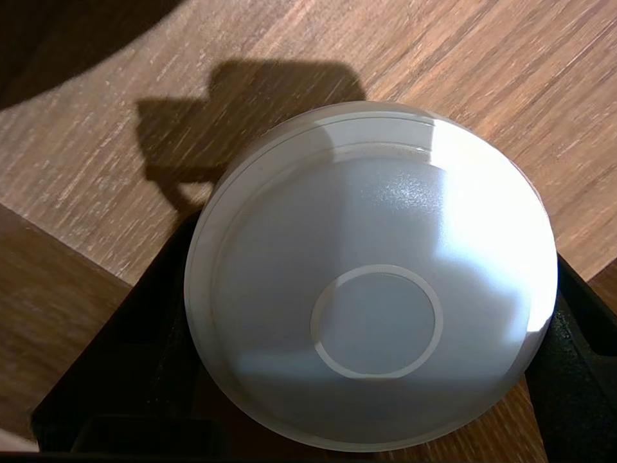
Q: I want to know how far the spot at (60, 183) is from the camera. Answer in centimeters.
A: 13.1
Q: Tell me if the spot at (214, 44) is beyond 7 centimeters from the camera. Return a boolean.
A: True
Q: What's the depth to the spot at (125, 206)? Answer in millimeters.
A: 135
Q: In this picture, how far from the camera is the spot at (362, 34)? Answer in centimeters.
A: 12.4
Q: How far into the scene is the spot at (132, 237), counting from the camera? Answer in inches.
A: 5.4
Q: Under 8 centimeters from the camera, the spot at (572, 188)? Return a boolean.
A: False
